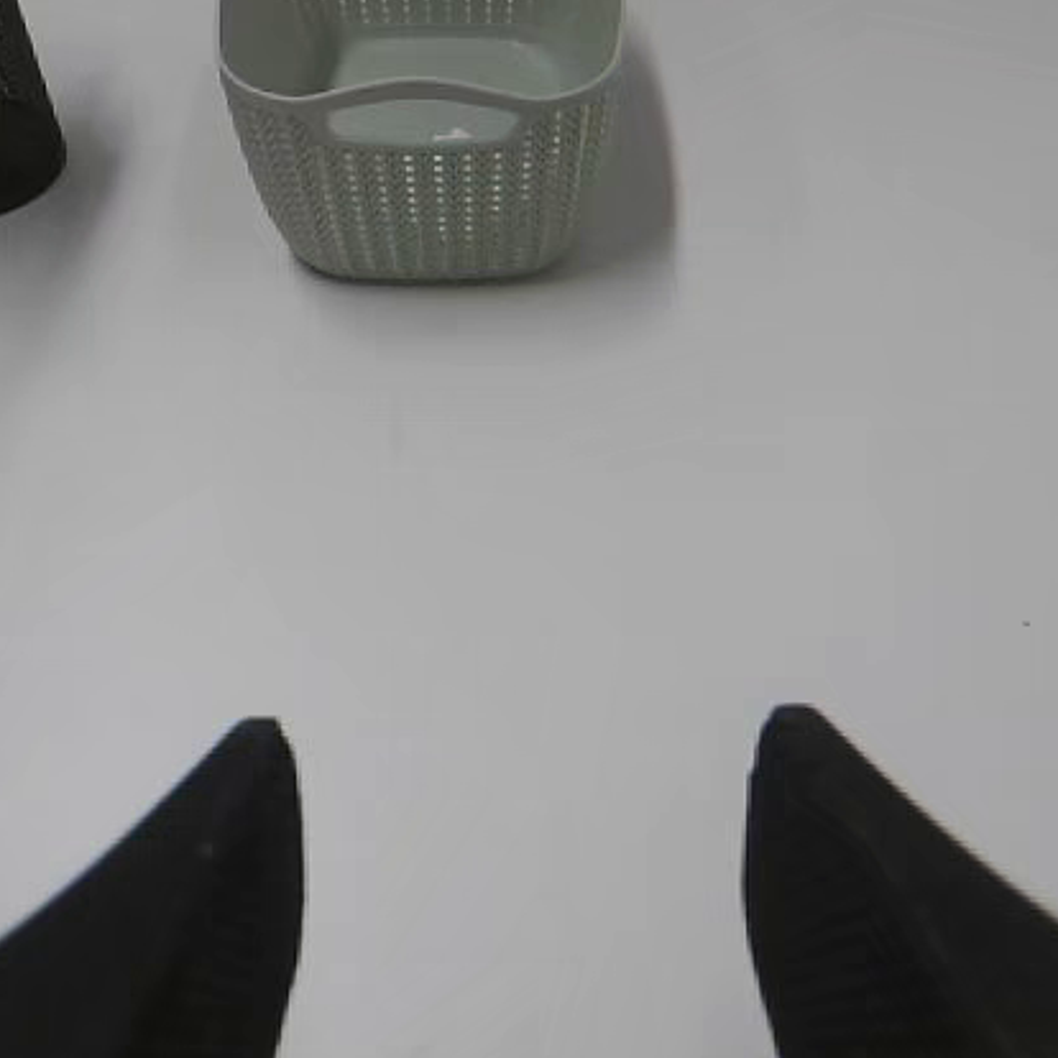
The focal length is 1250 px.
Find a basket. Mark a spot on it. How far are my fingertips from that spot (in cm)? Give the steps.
Where the fingertips would meet: at (532, 812), depth: about 12.1 cm
Basket: at (361, 95), depth: about 42.7 cm
Forward = object depth - fingertip depth = 42.7 - 12.1 = 30.6 cm
Right of the fingertips: about -6.1 cm
Down from the fingertips: about -17.9 cm
Total distance = sqrt(forward^2 + right^2 + down^2) = sqrt(30.6^2 + (-6.1)^2 + (-17.9)^2) = 36.0 cm
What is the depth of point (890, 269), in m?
0.494
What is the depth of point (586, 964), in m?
0.325
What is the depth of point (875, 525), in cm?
41.7
